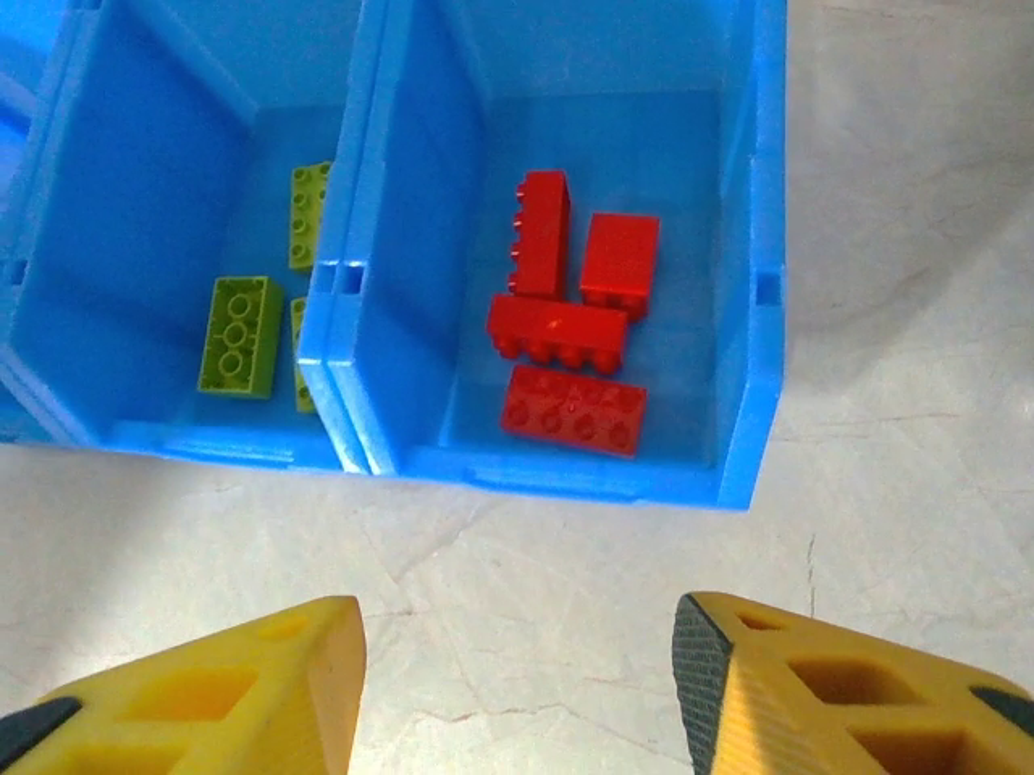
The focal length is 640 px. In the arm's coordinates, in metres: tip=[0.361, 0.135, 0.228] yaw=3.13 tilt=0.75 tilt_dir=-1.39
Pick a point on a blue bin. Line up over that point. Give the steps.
Blue bin: pixel (651, 97)
Going straight down, the gripper lands at: (597, 586)
Error right in the picture ≈ 0.041 m
Error up in the picture ≈ 0.251 m
Picture right, in the arm's axes = (cos(yaw), sin(yaw)) = (cos(3.13), sin(3.13)) = (-1.000, 0.012)
Picture up, in the arm's axes = (-sin(yaw), cos(yaw)) = (-0.012, -1.000)
Move = error right × picture right + error up × picture up = 0.041 × (-1.000, 0.012) + 0.251 × (-0.012, -1.000) = (-0.044, -0.251) m
Target = tip + move = (0.361, 0.135) + (-0.044, -0.251) = (0.317, -0.116) m
Distance to move = √((-0.044)² + (-0.251)²) = 0.255 m
Lined up before the move (within 0.02 m)? 0.255 ≥ 0.02, so no
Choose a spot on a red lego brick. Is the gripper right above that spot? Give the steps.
Red lego brick: pixel (575, 410)
Going straight down, the gripper lands at: (597, 586)
Error right in the picture ≈ -0.005 m
Error up in the picture ≈ 0.078 m
Picture right, in the arm's axes = (cos(yaw), sin(yaw)) = (cos(3.13), sin(3.13)) = (-1.000, 0.012)
Picture up, in the arm's axes = (-sin(yaw), cos(yaw)) = (-0.012, -1.000)
Move = error right × picture right + error up × picture up = -0.005 × (-1.000, 0.012) + 0.078 × (-0.012, -1.000) = (0.004, -0.078) m
Target = tip + move = (0.361, 0.135) + (0.004, -0.078) = (0.365, 0.057) m
Distance to move = √(0.004² + (-0.078)²) = 0.078 m
Lined up (within 0.02 m)? 0.078 ≥ 0.02, so no
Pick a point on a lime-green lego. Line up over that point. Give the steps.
Lime-green lego: pixel (243, 338)
Going straight down, the gripper lands at: (597, 586)
Error right in the picture ≈ -0.185 m
Error up in the picture ≈ 0.130 m
Picture right, in the arm's axes = (cos(yaw), sin(yaw)) = (cos(3.13), sin(3.13)) = (-1.000, 0.012)
Picture up, in the arm's axes = (-sin(yaw), cos(yaw)) = (-0.012, -1.000)
Move = error right × picture right + error up × picture up = -0.185 × (-1.000, 0.012) + 0.130 × (-0.012, -1.000) = (0.183, -0.132) m
Target = tip + move = (0.361, 0.135) + (0.183, -0.132) = (0.544, 0.003) m
Distance to move = √(0.183² + (-0.132)²) = 0.226 m
Lined up before the move (within 0.02 m)? 0.226 ≥ 0.02, so no
